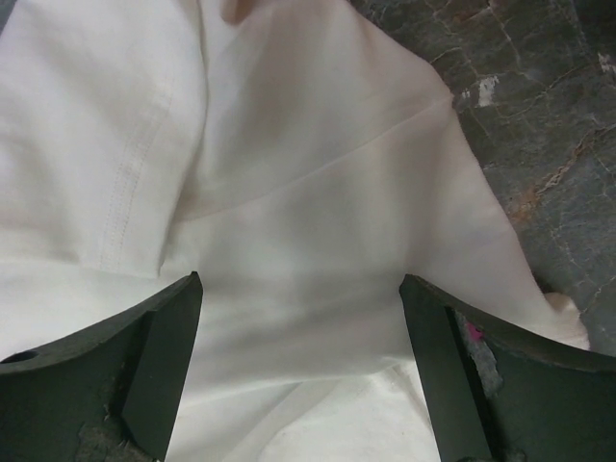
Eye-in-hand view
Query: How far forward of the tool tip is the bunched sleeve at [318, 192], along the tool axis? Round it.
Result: 2 cm.
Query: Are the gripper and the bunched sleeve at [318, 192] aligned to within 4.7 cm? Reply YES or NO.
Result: YES.
